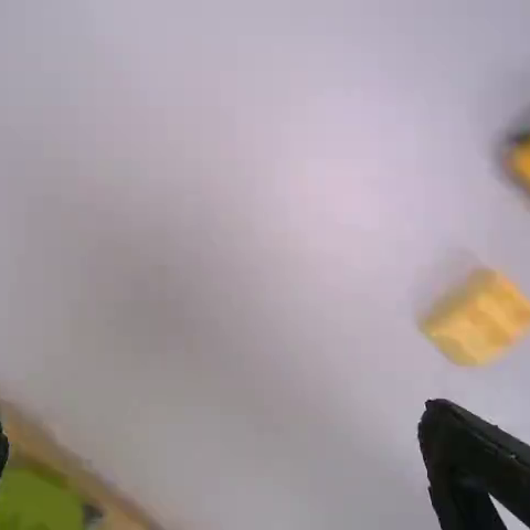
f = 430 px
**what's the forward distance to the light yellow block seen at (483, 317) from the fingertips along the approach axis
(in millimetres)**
135 mm

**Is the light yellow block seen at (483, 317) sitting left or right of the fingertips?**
Right

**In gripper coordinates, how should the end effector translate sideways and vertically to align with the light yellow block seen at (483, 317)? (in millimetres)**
Right: 153 mm and down: 58 mm

